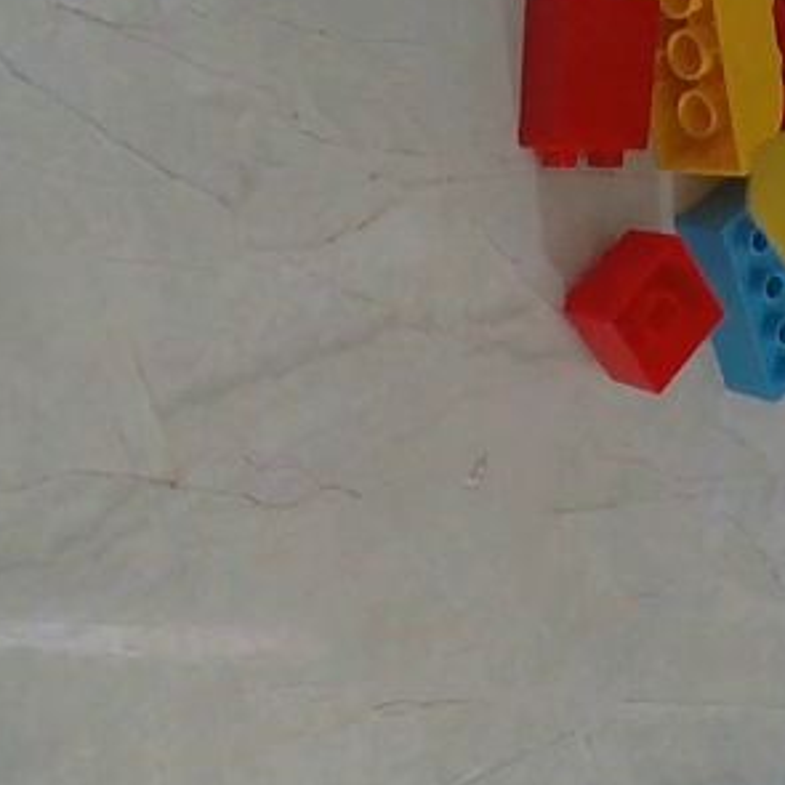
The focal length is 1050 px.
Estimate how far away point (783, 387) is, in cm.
31.9
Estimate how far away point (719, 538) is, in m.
0.35
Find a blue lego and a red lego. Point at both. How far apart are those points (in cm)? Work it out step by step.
Blue lego: at (775, 333), depth ≈ 30.7 cm
Red lego: at (645, 307), depth ≈ 28.4 cm
Difference in the image plane ≈ 4.5 cm
Depth difference = 30.7 - 28.4 = 2.3 cm
Distance = sqrt(difference in the image plane^2 + depth difference^2) = sqrt(4.5^2 + 2.3^2) = 5.1 cm
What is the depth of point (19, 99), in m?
0.21
